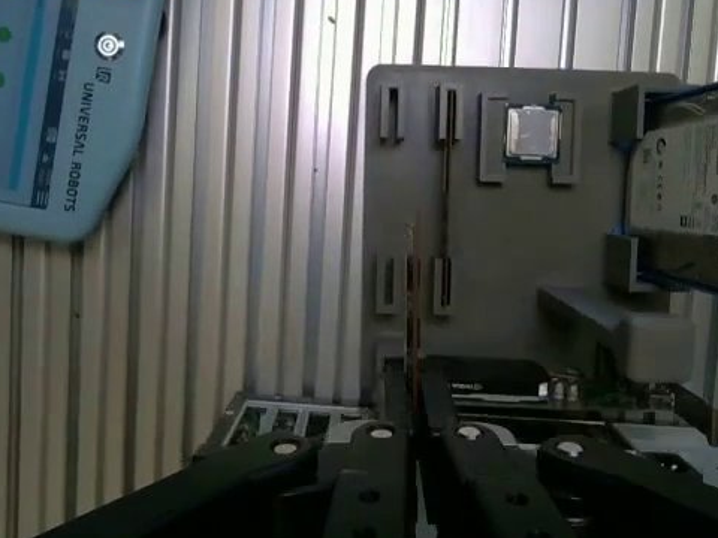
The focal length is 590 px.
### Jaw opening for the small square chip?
~35 mm

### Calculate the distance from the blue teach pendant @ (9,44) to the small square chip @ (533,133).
~326 mm

